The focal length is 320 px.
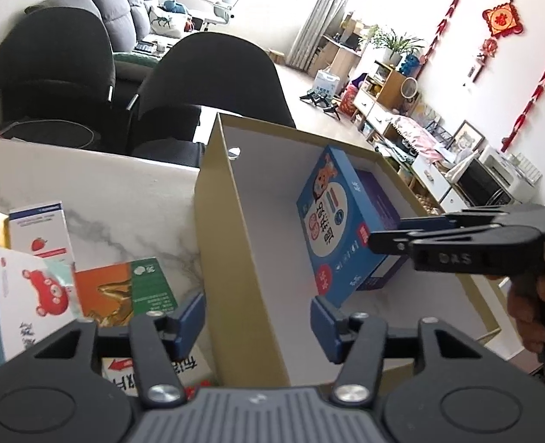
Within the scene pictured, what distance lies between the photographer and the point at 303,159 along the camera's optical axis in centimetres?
40.3

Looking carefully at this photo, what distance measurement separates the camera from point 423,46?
270.4cm

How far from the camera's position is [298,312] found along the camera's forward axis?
1.055 ft

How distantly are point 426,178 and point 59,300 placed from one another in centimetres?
255.8

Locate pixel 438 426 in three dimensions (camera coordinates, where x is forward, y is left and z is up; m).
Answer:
(0.045, -0.032, -0.038)

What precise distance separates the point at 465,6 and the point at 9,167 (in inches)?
138.87

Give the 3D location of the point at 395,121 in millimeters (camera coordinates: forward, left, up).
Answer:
(2703, -1135, 924)

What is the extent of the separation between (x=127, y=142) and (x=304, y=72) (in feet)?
13.858

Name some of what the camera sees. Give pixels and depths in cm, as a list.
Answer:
- cardboard box (242, 260): 20.5 cm
- packets (19, 286): 16.0 cm
- desk (96, 183): 34.3 cm

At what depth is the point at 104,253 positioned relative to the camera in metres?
0.282

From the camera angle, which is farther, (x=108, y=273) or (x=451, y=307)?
(x=451, y=307)

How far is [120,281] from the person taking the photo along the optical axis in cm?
24.4

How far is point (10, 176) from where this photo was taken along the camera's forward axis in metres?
0.289

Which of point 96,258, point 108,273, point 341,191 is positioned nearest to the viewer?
point 108,273

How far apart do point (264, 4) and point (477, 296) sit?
15.278 feet

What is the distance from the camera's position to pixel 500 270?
14.4cm

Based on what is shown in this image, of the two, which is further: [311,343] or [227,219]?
[311,343]

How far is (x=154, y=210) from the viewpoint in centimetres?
35.0
